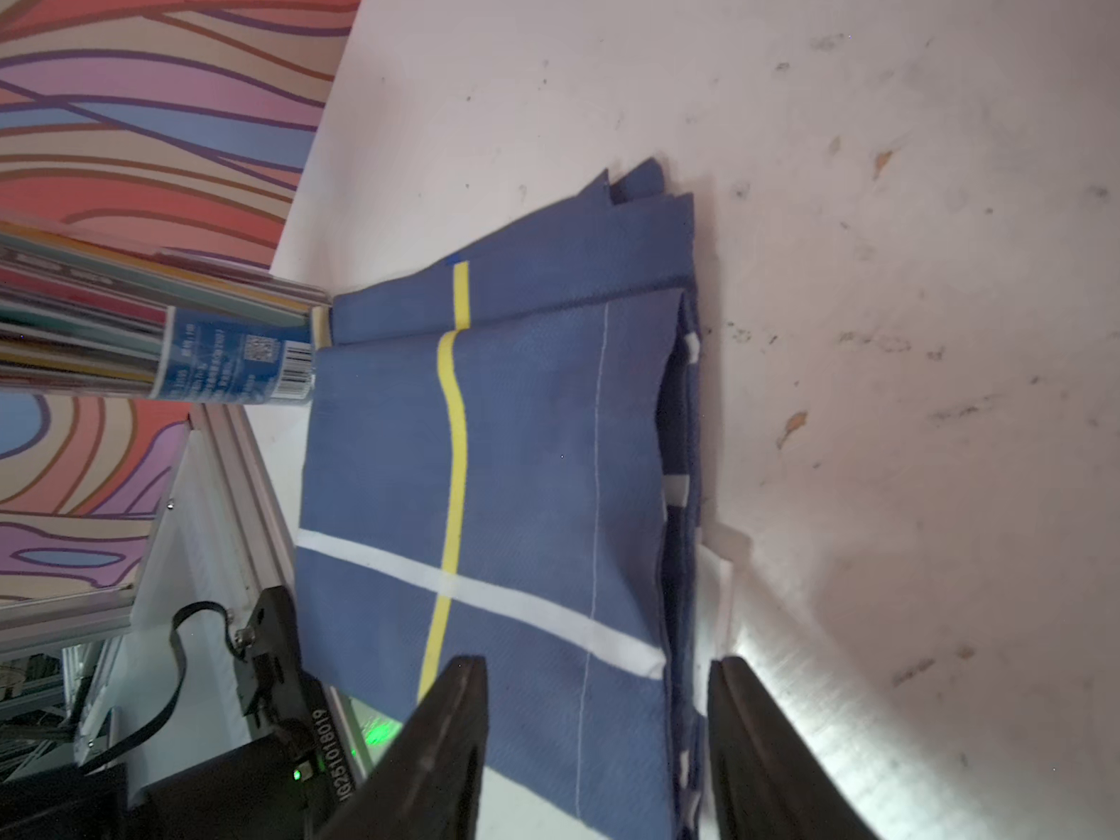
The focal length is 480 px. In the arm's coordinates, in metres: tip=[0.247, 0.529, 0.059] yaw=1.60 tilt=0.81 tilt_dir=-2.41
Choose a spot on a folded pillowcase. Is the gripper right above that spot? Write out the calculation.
Folded pillowcase: at (523, 468)
Where the gripper would land: (704, 627)
Gap right in the image ~ -0.062 m
Gap up in the image ~ 0.041 m
Image right, in the arm's axes = (cos(yaw), sin(yaw)) = (cos(1.60), sin(1.60)) = (-0.029, 1.000)
Image up, in the arm's axes = (-sin(yaw), cos(yaw)) = (-1.000, -0.029)
Move = gap right * image right + gap up * image up = -0.062 * (-0.029, 1.000) + 0.041 * (-1.000, -0.029) = (-0.039, -0.063) m
Target = tip + move = (0.247, 0.529) + (-0.039, -0.063) = (0.208, 0.466) m
Distance to move = sqrt((-0.039)**2 + (-0.063)**2) = 0.074 m
Lined up (within 0.02 m)? 0.074 >= 0.02, so no
